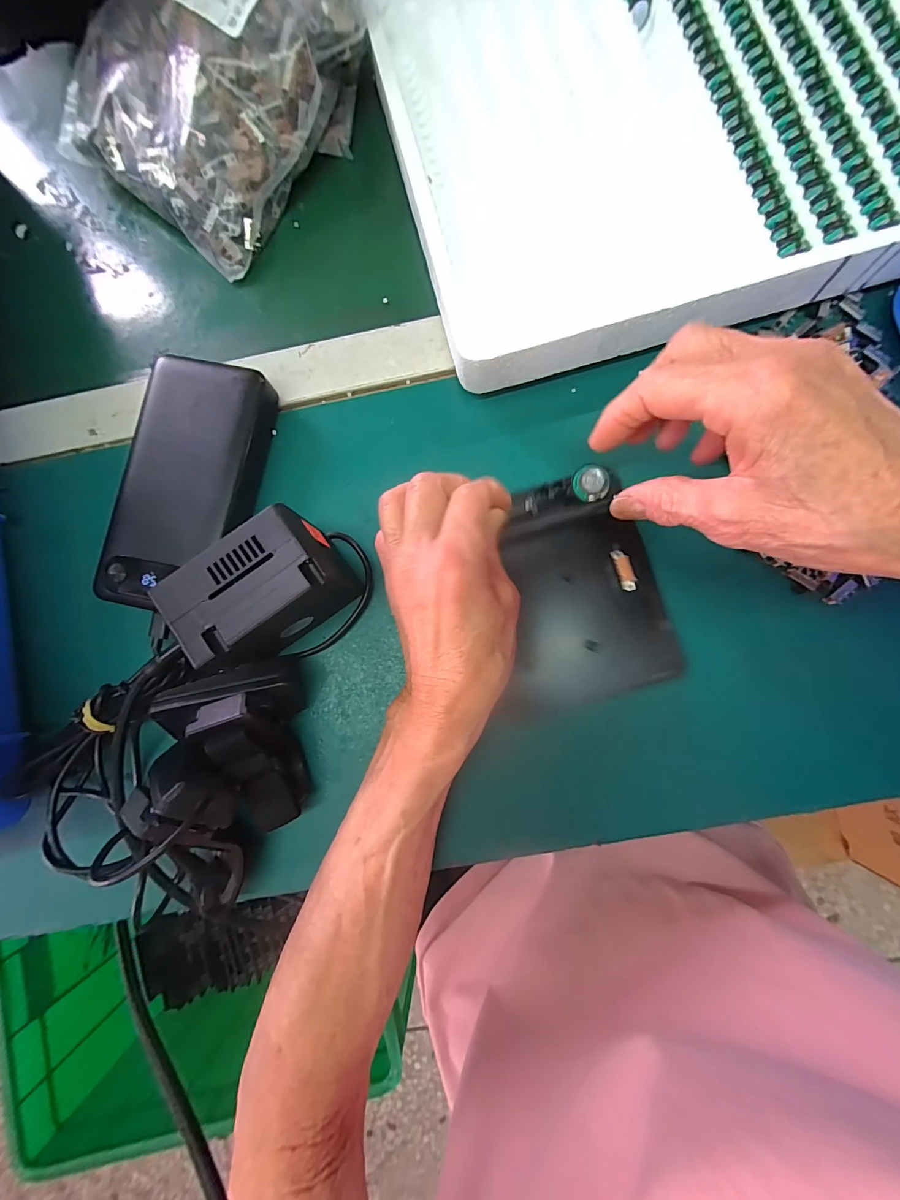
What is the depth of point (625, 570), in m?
0.238
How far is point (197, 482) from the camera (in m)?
0.236
